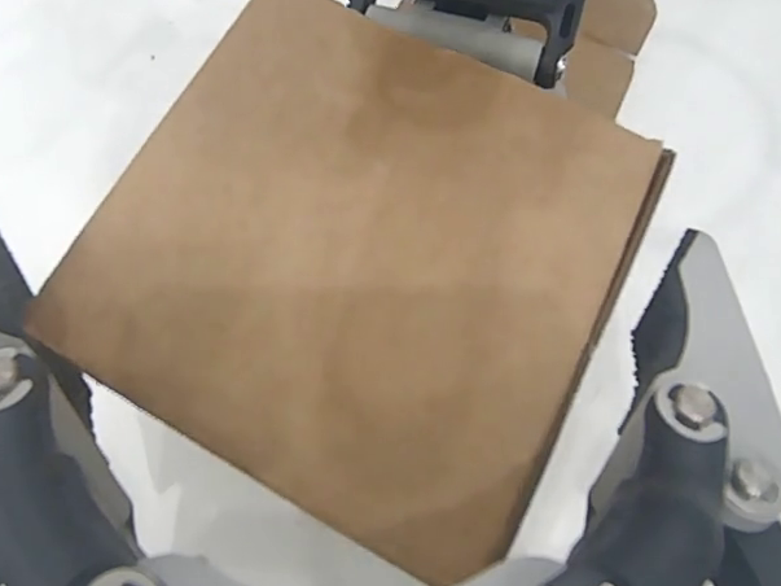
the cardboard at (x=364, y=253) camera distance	98 millimetres.
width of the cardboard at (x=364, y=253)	82 millimetres.
